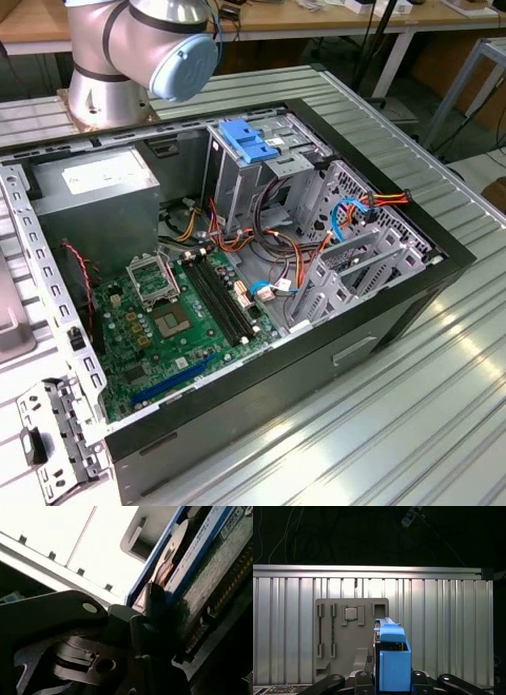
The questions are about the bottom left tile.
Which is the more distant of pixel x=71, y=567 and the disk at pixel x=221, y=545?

pixel x=71, y=567

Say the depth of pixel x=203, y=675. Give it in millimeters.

Estimated at 123 millimeters.

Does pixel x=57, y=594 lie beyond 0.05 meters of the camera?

Yes

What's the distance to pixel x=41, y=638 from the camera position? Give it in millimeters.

I'd say 94 millimeters.

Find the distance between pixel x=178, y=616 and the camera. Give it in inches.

Its depth is about 5.5 inches.

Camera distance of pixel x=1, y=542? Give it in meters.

Roughly 0.475 meters.

